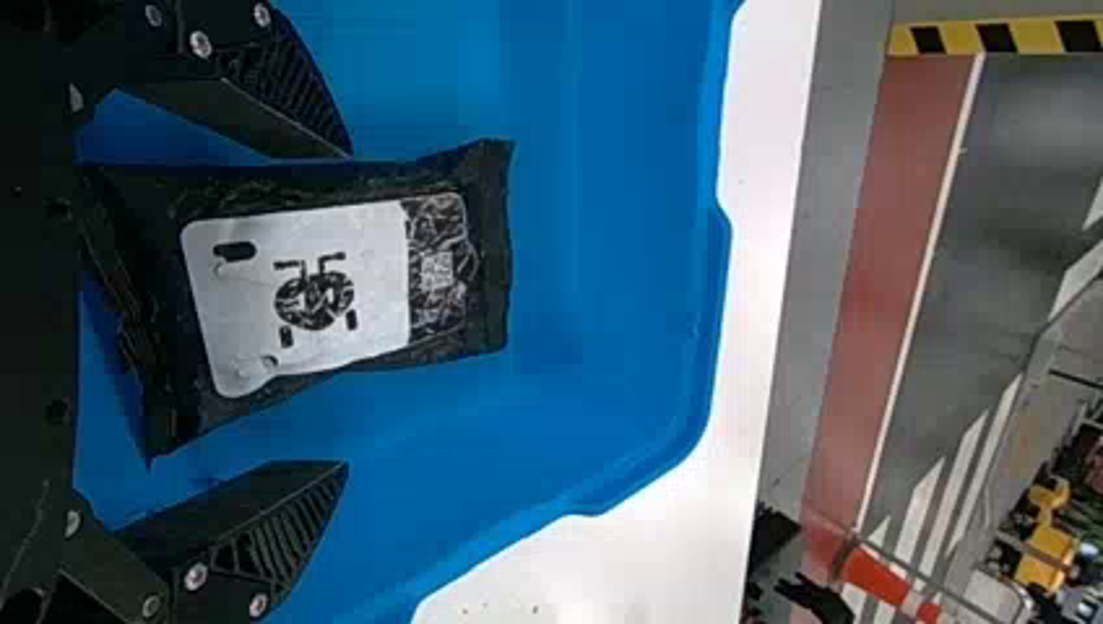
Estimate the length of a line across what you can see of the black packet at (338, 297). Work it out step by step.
True size ≈ 13.3 cm
Edges: (116, 311), (508, 287)
Apparent size = √((508 - 116)² + (311 - 287)²) = 393 px
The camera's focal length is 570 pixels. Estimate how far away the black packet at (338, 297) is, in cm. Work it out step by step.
Depth = focal length · true size / apparent size = 570 · 13.3 / 393 = 19.3 cm
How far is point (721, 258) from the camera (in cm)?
24.6
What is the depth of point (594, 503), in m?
0.246
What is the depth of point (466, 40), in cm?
22.5
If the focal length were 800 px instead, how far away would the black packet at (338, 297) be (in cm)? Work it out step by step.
Depth = focal length · true size / apparent size = 800 · 13.3 / 393 = 27.1 cm
